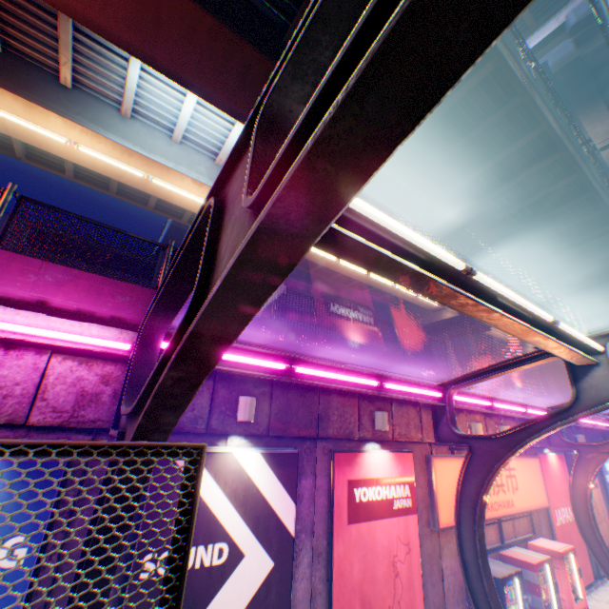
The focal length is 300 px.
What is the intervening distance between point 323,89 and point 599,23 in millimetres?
15904

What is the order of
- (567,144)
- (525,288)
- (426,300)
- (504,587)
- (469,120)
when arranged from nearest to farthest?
1. (504,587)
2. (469,120)
3. (567,144)
4. (525,288)
5. (426,300)

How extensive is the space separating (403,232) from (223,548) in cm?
538

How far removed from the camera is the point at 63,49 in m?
9.10

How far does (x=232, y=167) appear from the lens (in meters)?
2.34

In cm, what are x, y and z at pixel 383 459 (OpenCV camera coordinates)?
(188, 367, 722)

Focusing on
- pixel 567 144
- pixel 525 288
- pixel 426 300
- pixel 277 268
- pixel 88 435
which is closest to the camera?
pixel 277 268

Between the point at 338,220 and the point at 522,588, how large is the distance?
408 inches

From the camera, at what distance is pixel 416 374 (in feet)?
29.9

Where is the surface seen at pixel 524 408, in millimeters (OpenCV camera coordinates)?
(7443, 3521, 10289)

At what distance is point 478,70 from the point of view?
9320mm

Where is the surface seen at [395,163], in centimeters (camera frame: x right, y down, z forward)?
(323, -502, 1081)

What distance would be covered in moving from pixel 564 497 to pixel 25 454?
17438 millimetres

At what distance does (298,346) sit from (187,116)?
956 centimetres

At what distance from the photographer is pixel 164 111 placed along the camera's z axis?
1114cm

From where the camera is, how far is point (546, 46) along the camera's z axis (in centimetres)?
2217

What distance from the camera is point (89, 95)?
10508mm

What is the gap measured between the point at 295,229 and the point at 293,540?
6161 millimetres

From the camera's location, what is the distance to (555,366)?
38.6m

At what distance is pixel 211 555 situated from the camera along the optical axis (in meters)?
4.66

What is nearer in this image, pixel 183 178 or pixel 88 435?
pixel 88 435

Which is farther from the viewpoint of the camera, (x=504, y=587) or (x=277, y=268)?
(x=504, y=587)

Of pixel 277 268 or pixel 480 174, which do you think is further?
pixel 480 174
